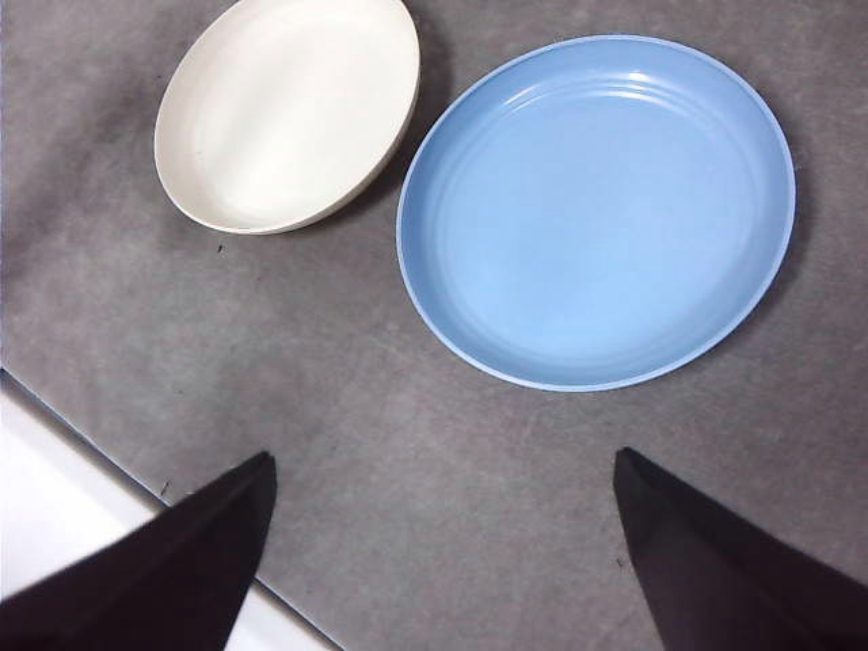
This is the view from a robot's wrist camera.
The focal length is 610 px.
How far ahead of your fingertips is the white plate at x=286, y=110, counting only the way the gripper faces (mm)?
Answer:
343 mm
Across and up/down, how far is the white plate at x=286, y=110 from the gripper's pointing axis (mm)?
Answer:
Left 109 mm, then up 56 mm
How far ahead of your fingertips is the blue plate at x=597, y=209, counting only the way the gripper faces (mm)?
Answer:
230 mm
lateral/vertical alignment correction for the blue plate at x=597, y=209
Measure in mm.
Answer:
Right 83 mm, then up 9 mm
